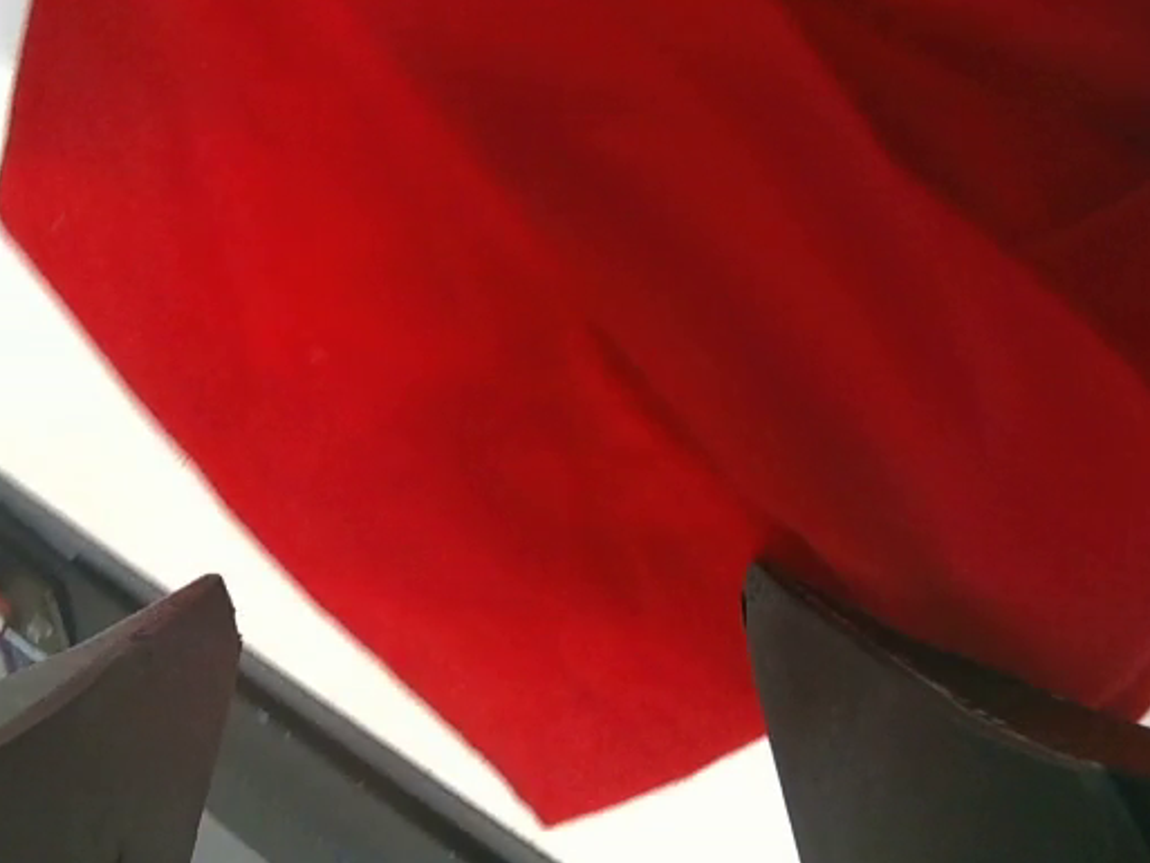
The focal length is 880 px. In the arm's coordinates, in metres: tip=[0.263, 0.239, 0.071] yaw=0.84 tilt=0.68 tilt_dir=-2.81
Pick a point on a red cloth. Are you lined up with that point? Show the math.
Red cloth: at (308, 209)
Going straight down, the gripper lands at: (610, 479)
Error right in the image ≈ -0.073 m
Error up in the image ≈ 0.044 m
Image right, in the arm's axes = (cos(yaw), sin(yaw)) = (cos(0.84), sin(0.84)) = (0.667, 0.745)
Image up, in the arm's axes = (-sin(yaw), cos(yaw)) = (-0.745, 0.667)
Move = error right × image right + error up × image up = -0.073 × (0.667, 0.745) + 0.044 × (-0.745, 0.667) = (-0.081, -0.025) m
New position = tip + move = (0.263, 0.239) + (-0.081, -0.025) = (0.182, 0.214) m
Length of the move = √((-0.081)² + (-0.025)²) = 0.085 m
Lined up (within 0.02 m)? 0.085 ≥ 0.02, so no
